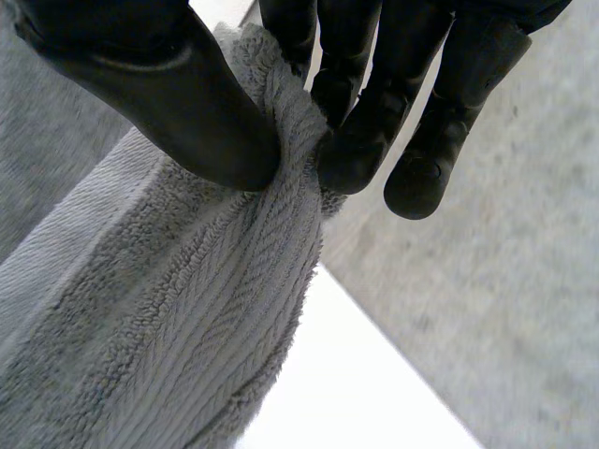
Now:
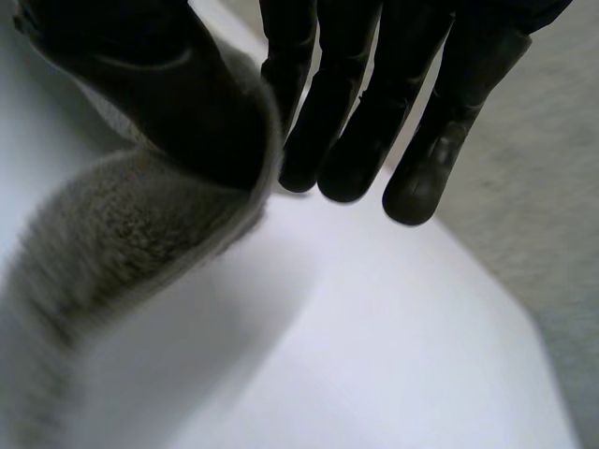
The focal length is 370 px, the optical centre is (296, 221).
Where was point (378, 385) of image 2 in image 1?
out of view
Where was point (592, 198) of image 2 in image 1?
out of view
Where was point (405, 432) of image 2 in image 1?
out of view
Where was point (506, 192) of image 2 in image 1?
[571, 431]
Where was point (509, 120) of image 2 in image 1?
[558, 343]
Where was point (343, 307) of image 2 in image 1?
out of view
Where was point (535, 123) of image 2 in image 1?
[592, 351]
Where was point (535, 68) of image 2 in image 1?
[578, 290]
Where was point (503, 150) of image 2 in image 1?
[556, 376]
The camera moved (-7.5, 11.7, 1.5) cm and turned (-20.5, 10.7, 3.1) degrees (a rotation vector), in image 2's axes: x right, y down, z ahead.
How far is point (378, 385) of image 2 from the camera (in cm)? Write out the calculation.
In image 1: out of view, so can't triangulate
Depth by eye ~ 30.9 cm
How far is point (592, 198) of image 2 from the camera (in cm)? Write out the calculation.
In image 1: out of view, so can't triangulate
Depth by eye ~ 58.5 cm
